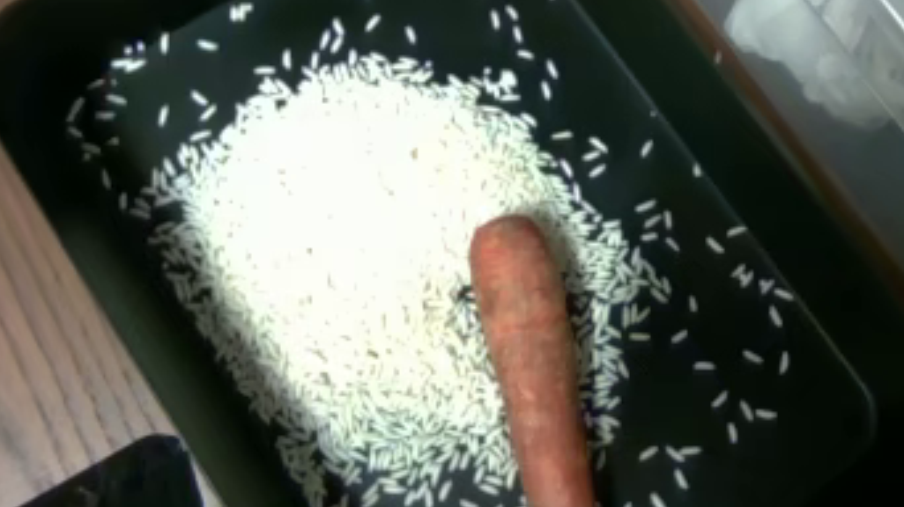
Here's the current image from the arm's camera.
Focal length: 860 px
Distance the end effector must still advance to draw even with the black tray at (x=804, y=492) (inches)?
5.2 in
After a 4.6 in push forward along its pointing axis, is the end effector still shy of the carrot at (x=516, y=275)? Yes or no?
Yes
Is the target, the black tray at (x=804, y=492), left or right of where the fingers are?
Right
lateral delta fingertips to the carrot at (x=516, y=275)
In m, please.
Left: 0.016 m
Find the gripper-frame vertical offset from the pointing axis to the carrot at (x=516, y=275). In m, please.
Down: 0.068 m
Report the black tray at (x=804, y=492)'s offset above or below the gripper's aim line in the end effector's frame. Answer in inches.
Down: 5.6 in
